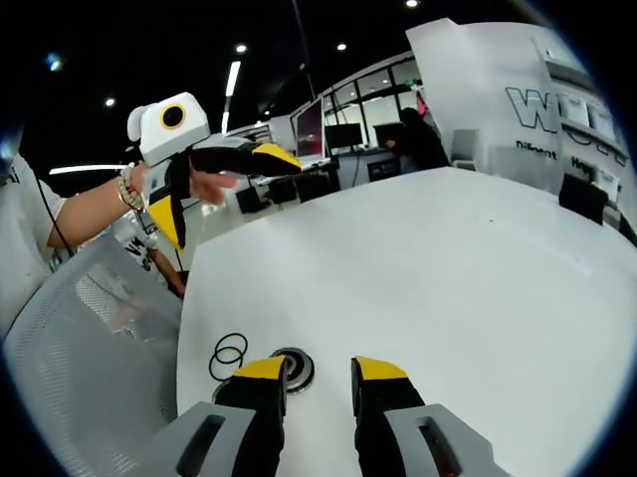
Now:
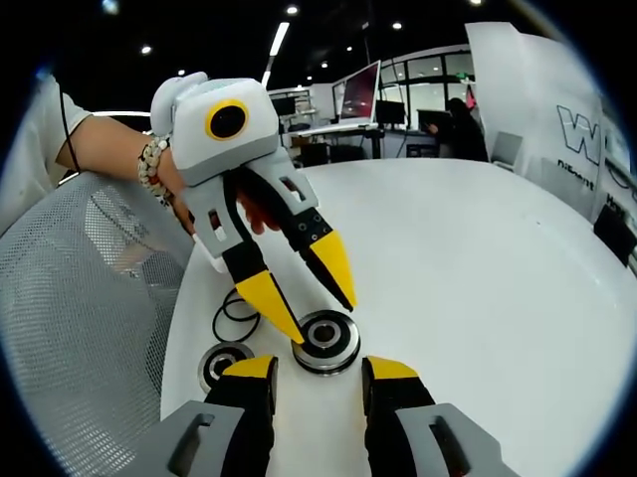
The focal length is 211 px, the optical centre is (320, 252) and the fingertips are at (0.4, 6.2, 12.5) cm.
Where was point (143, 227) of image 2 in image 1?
[130, 287]
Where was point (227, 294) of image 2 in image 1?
[216, 344]
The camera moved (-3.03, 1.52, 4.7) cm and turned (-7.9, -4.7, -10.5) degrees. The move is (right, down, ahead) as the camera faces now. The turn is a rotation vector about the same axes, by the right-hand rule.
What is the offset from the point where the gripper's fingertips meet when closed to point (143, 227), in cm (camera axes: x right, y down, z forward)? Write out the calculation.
In image 1: (130, 287)
Lens distortion: too large to triangulate
Depth by eye ≈ 20.5 cm
Right of the camera ≈ -23.5 cm
Down from the camera ≈ -3.4 cm
Offset = (right, down, depth) - fingertips = (-23.5, -3.4, 20.5) - (0.4, 6.2, 12.5) = (-23.9, -9.6, 8.0) cm
Between the fingers? no
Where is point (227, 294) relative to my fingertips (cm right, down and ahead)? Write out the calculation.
In image 1: (216, 344)
Lens distortion: too large to triangulate
Depth by eye ≈ 17.5 cm
Right of the camera ≈ -8.5 cm
Down from the camera ≈ 3.8 cm
Offset = (right, down, depth) - fingertips = (-8.5, 3.8, 17.5) - (0.4, 6.2, 12.5) = (-8.9, -2.4, 5.0) cm
Between the fingers? no
